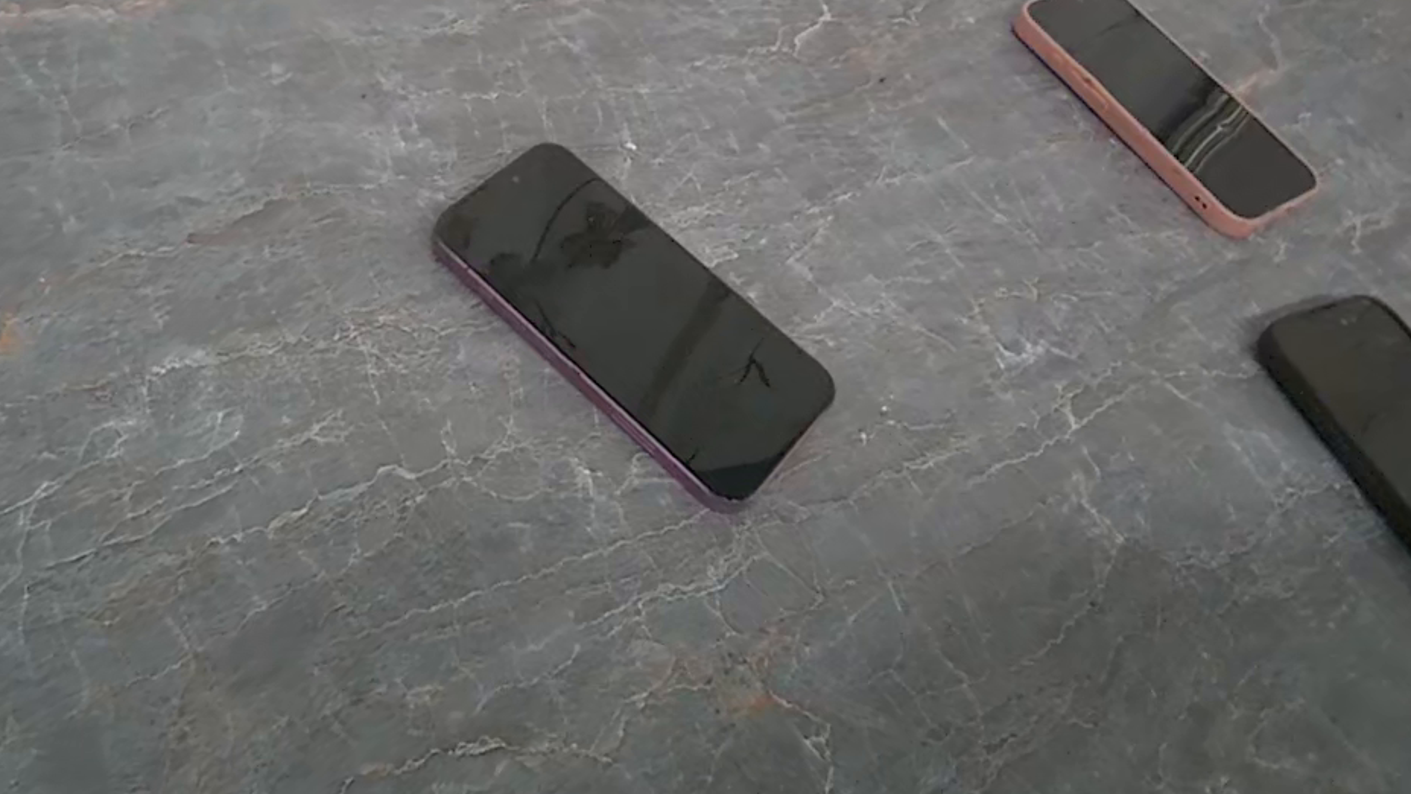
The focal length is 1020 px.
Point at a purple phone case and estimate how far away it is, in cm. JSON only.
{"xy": [446, 256], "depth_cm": 36.5}
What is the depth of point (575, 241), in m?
0.375
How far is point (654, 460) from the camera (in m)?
0.341
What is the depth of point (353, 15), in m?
0.437
